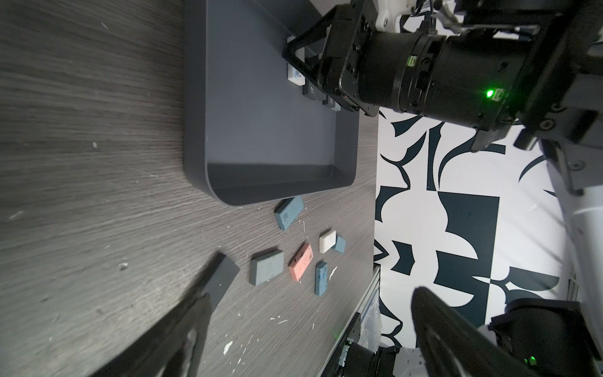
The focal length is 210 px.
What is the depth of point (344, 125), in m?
0.364
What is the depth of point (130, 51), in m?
0.130
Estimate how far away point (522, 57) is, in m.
0.114
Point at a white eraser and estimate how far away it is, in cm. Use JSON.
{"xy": [327, 240], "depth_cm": 36.7}
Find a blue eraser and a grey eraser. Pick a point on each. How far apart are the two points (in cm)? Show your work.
Blue eraser: pixel (321, 279), depth ~ 35.5 cm
Grey eraser: pixel (267, 264), depth ~ 23.6 cm
Offset in the image plane ~ 9.6 cm
Depth offset = 35.5 - 23.6 = 11.9 cm
Straight-line distance = sqrt(offset in the image plane**2 + depth offset**2) = sqrt(9.6**2 + 11.9**2) = 15.3 cm
